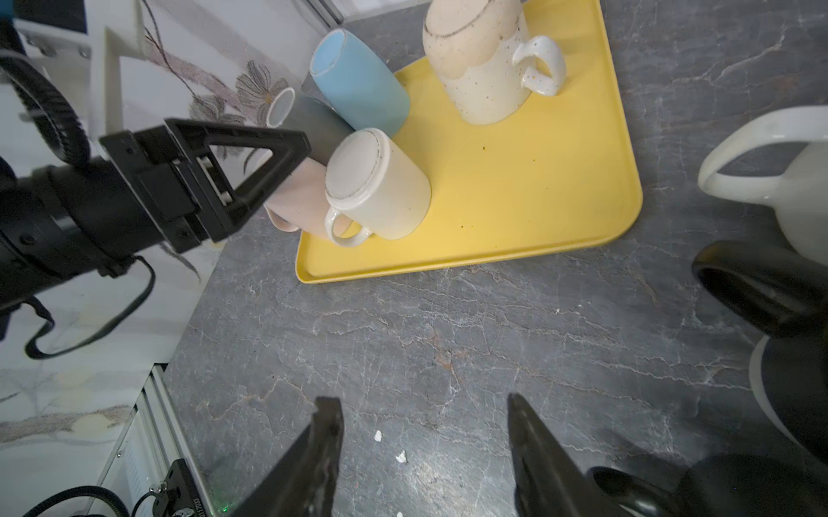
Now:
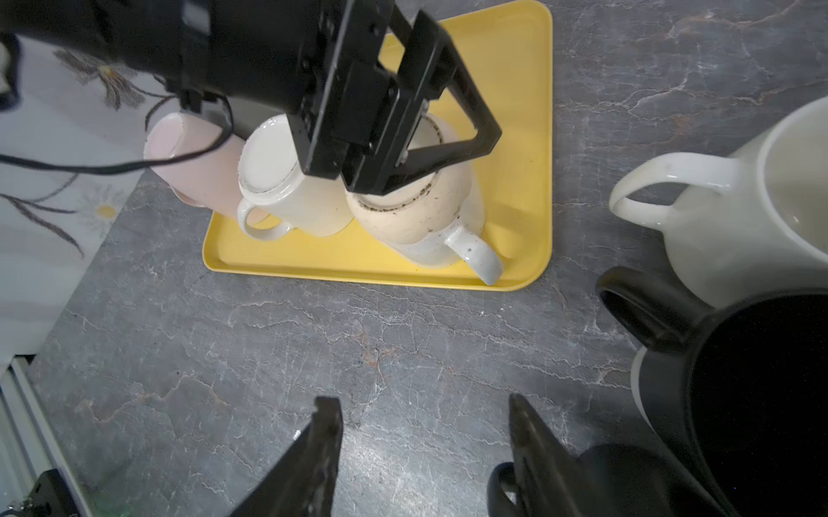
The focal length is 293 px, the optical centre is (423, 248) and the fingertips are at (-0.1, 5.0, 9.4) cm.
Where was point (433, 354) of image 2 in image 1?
[507, 355]
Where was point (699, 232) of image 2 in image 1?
[824, 197]
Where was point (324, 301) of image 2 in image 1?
[396, 307]
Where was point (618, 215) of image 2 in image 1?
[711, 194]
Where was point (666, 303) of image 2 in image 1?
[785, 272]
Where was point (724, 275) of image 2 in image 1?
out of view
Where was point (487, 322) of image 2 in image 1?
[565, 319]
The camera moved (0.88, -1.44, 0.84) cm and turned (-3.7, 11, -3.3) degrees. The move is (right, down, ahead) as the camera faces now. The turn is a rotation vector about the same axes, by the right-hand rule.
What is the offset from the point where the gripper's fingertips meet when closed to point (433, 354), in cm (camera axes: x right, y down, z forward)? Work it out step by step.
Same point in image 1: (507, 355)
Lens distortion: small
With the camera's turn undone = (507, 355) rotated by (3.7, -11, 3.3) degrees = (442, 334)
Parallax in y = 334 - 354 = -20 px
Pixels from centre = 334 - 248 = 86 px
Depth = (focal length · move down - pixels from centre · move ahead) / parallax = (293 · (-1.44) - 86 · 0.84) / (-20) = (-421.92 - 72.24) / (-20) = -494.16 / (-20) = 24.7 cm
Right of the camera ≈ 0.8 cm
Down from the camera ≈ 8.4 cm
Offset = (right, down, depth) - fingertips = (0.8, 8.4, 24.7) - (-0.1, 5.0, 9.4) = (0.9, 3.4, 15.3) cm
Would closing now pinch that exact spot? no
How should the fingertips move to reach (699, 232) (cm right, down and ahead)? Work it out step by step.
Same point in image 1: (824, 197)
Lens distortion: small
With the camera's turn undone = (824, 197) rotated by (3.7, -11, 3.3) degrees = (700, 207)
Parallax in y = 207 - 232 = -25 px
Pixels from centre = 207 - 248 = -41 px
Depth = (focal length · move down - pixels from centre · move ahead) / parallax = (293 · (-1.44) - (-41) · 0.84) / (-25) = (-421.92 - (-34.44)) / (-25) = -387.48 / (-25) = 15.5 cm
Right of the camera = (x - centre x) · depth / focal length = (699 - 423) · 15.5 / 293 = 14.6 cm
Down from the camera = (y - centre y) · depth / focal length = (232 - 248) · 15.5 / 293 = -0.8 cm
Offset = (right, down, depth) - fingertips = (14.6, -0.8, 15.5) - (-0.1, 5.0, 9.4) = (14.7, -5.8, 6.1) cm
Would closing now pinch that exact spot? no
